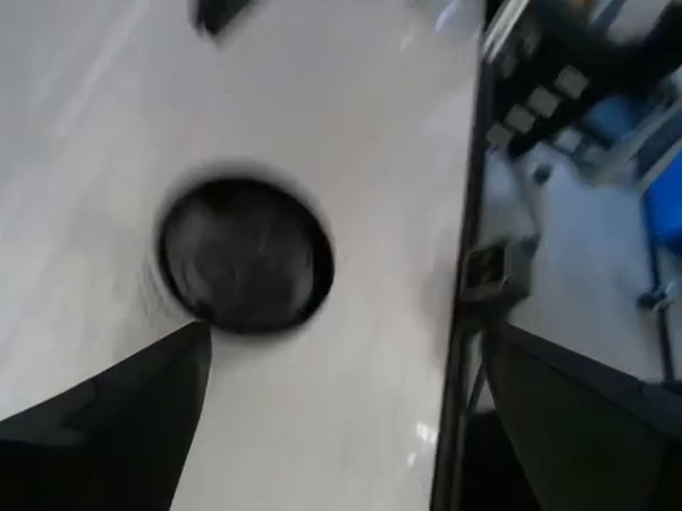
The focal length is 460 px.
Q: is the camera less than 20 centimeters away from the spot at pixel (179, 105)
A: No
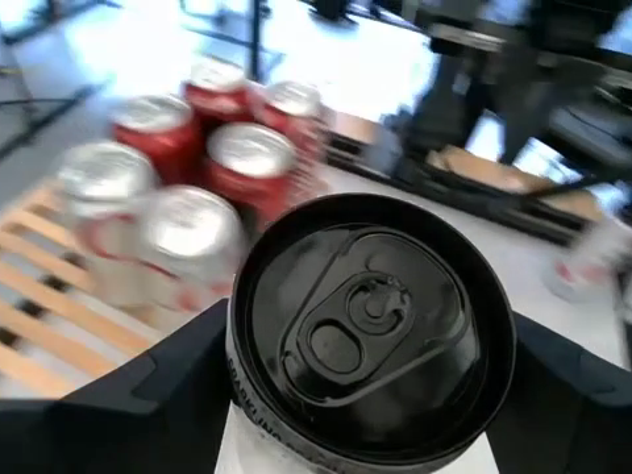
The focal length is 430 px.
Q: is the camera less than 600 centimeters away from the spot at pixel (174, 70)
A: Yes
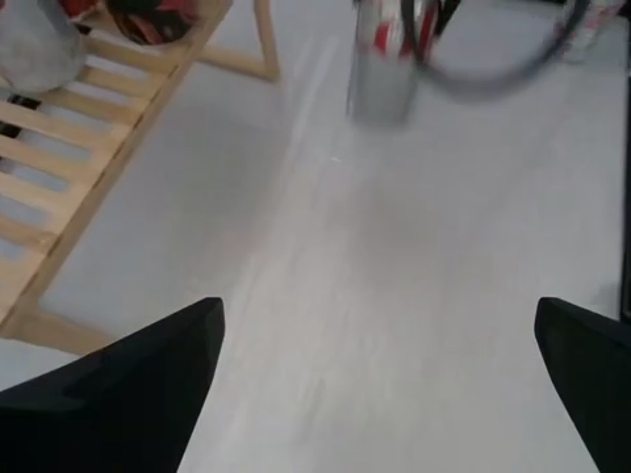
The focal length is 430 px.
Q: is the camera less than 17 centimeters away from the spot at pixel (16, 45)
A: No
